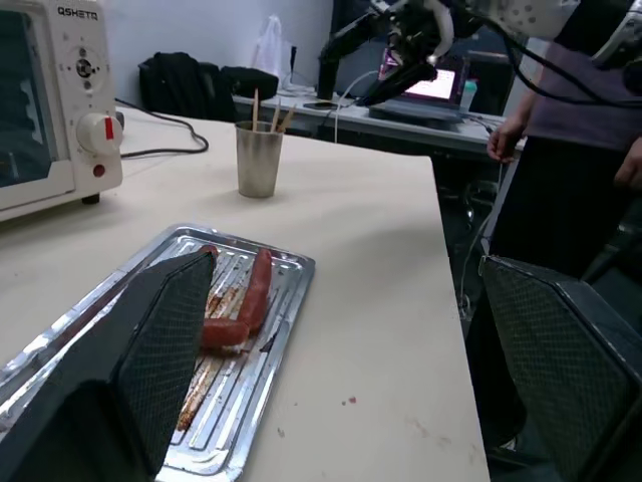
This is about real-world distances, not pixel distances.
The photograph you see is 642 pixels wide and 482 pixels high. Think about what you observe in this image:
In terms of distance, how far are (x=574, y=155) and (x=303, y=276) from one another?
80.5 cm

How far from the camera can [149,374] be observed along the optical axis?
64 mm

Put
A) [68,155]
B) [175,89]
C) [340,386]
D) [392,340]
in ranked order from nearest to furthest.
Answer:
[340,386] < [392,340] < [68,155] < [175,89]

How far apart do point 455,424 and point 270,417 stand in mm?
109

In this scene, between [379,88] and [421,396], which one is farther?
[379,88]

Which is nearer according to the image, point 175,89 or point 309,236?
point 309,236

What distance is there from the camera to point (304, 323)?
0.947ft

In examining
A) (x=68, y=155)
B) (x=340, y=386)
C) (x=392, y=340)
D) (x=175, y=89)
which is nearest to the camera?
(x=340, y=386)

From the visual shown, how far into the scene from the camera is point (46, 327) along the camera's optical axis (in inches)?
9.63

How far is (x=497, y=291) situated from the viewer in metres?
0.09

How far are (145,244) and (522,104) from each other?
88.8 centimetres

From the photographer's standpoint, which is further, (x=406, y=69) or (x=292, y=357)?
(x=406, y=69)

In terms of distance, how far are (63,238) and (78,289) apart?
0.09 meters

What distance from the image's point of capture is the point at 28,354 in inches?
8.71

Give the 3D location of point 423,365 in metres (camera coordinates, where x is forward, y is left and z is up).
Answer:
(0.272, -0.071, -0.083)

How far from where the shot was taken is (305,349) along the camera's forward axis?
0.871ft

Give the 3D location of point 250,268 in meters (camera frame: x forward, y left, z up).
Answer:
(0.340, 0.060, -0.021)

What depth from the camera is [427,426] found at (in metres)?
0.23

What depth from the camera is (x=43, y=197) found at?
0.34 meters

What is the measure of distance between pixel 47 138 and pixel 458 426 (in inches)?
15.32

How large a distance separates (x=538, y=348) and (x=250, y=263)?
11.46 inches

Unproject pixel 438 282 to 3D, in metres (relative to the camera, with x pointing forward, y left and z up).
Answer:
(0.375, -0.112, -0.037)

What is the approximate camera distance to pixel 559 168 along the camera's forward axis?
0.88 m
